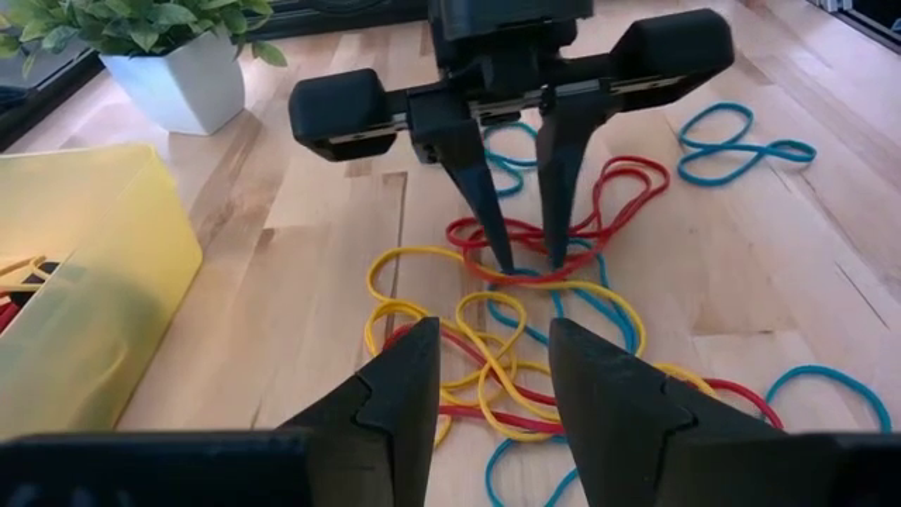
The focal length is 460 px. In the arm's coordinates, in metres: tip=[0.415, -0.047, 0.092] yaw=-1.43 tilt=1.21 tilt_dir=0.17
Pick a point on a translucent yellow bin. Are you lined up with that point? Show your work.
Translucent yellow bin: at (117, 258)
Spot straight below the gripper: (502, 480)
Error right in the image ≈ -0.159 m
Error up in the image ≈ 0.077 m
Image right, in the arm's axes = (cos(yaw), sin(yaw)) = (cos(-1.43), sin(-1.43)) = (0.140, -0.990)
Image up, in the arm's axes = (-sin(yaw), cos(yaw)) = (0.990, 0.140)
Move = error right * image right + error up * image up = -0.159 * (0.140, -0.990) + 0.077 * (0.990, 0.140) = (0.054, 0.168) m
New position = tip + move = (0.415, -0.047) + (0.054, 0.168) = (0.469, 0.121) m
Distance to move = sqrt(0.054^2 + 0.168^2) = 0.176 m
Lined up (within 0.02 m)? 0.176 >= 0.02, so no
